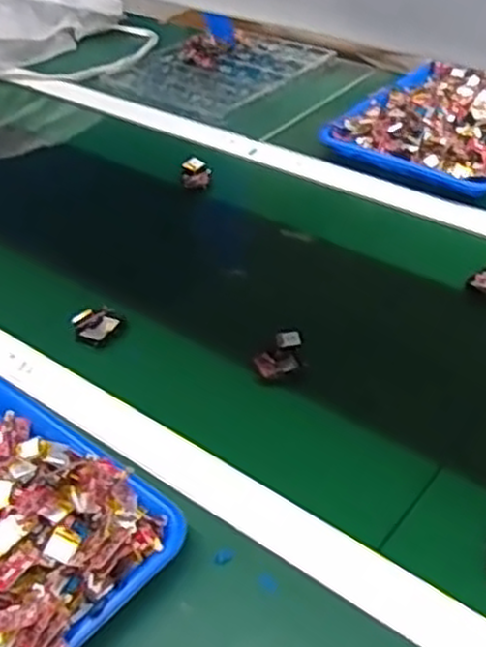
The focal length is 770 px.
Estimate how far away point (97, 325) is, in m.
0.750
